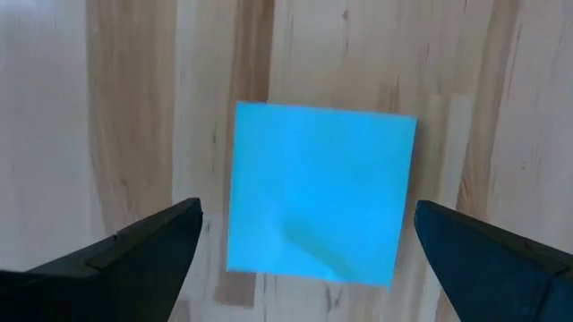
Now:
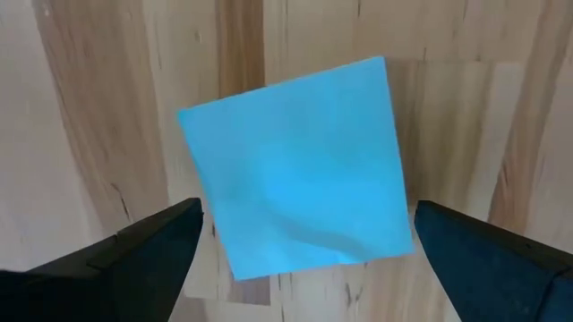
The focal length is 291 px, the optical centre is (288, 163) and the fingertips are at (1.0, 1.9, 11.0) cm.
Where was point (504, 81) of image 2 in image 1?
[459, 111]
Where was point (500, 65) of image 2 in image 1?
[454, 98]
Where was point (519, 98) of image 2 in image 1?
[471, 125]
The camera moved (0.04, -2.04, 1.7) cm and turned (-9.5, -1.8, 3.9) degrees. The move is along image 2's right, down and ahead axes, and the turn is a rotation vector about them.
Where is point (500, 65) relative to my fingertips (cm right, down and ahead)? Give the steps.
Same point in image 1: (454, 98)
Lens distortion: small
With the camera's turn undone = (454, 98) rotated by (9.5, 1.8, -3.9) degrees = (469, 30)
Parallax in y = 30 - 65 = -35 px
Pixels from centre = 30 - 163 = -133 px
Depth = (focal length * move down - pixels from centre * move ahead) / parallax = (291 * (-2.04) - (-133) * 1.7) / (-35) = (-593.64 - (-226.1)) / (-35) = -367.54 / (-35) = 10.5 cm
Right of the camera = (x - centre x) * depth / focal length = (500 - 288) * 10.5 / 291 = 7.6 cm
Down from the camera = (y - centre y) * depth / focal length = (65 - 163) * 10.5 / 291 = -3.5 cm
Offset = (right, down, depth) - fingertips = (7.6, -3.5, 10.5) - (1.0, 1.9, 11.0) = (6.6, -5.4, -0.5) cm
Between the fingers? no
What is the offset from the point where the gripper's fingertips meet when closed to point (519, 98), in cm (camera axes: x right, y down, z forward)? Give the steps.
Same point in image 1: (471, 125)
Lens distortion: small
With the camera's turn undone = (471, 125) rotated by (9.5, 1.8, -3.9) degrees = (487, 59)
Parallax in y = 59 - 98 = -39 px
Pixels from centre = 59 - 163 = -104 px
Depth = (focal length * move down - pixels from centre * move ahead) / parallax = (291 * (-2.04) - (-104) * 1.7) / (-39) = (-593.64 - (-176.8)) / (-39) = -416.84 / (-39) = 10.7 cm
Right of the camera = (x - centre x) * depth / focal length = (519 - 288) * 10.7 / 291 = 8.5 cm
Down from the camera = (y - centre y) * depth / focal length = (98 - 163) * 10.7 / 291 = -2.4 cm
Offset = (right, down, depth) - fingertips = (8.5, -2.4, 10.7) - (1.0, 1.9, 11.0) = (7.5, -4.3, -0.3) cm
Between the fingers? no
